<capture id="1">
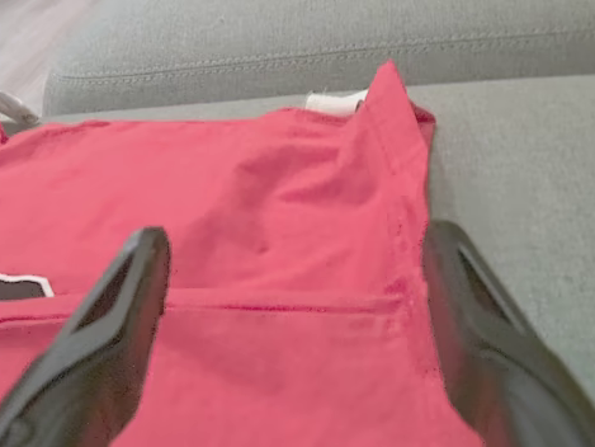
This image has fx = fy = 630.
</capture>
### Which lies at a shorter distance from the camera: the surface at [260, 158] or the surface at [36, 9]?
surface at [260, 158]

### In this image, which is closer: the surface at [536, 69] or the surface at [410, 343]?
surface at [410, 343]

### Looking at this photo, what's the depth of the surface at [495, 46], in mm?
462

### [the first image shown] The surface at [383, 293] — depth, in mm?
196

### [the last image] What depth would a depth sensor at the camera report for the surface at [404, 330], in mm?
185

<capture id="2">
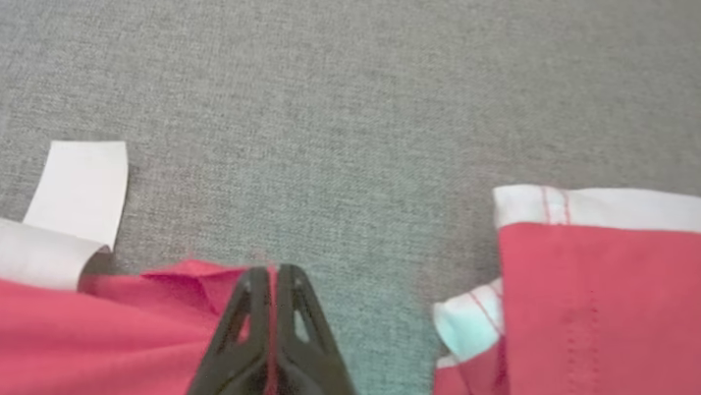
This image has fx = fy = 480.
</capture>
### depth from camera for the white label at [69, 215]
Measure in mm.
127

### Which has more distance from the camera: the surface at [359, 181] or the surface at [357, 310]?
surface at [359, 181]

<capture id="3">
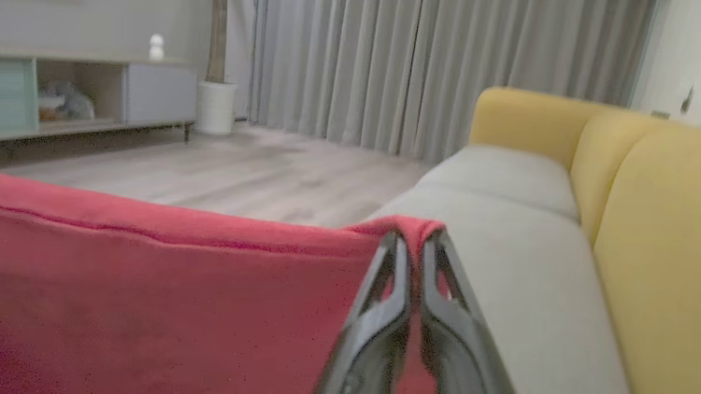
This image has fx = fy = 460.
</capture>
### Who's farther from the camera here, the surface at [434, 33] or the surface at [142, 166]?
surface at [434, 33]

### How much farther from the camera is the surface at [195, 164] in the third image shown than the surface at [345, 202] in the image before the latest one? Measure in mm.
2518

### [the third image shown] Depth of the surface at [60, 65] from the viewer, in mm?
2639

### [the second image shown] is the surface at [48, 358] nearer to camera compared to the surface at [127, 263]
yes

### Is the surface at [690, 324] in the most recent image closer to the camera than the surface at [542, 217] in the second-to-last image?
no

